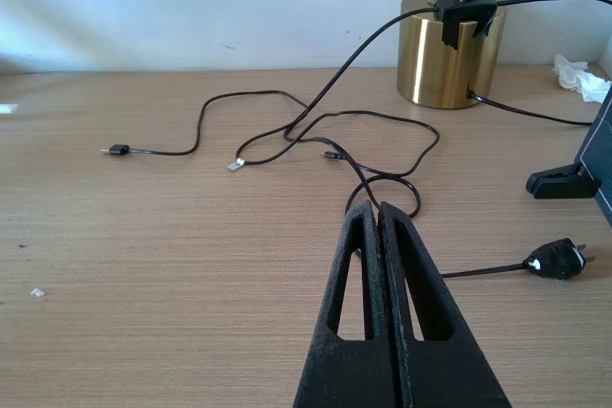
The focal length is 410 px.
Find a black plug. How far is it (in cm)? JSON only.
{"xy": [557, 261], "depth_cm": 34.2}
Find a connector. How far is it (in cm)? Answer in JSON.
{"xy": [119, 149], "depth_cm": 46.2}
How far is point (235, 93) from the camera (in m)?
0.554
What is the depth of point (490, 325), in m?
0.318
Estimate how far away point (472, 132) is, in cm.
48.4
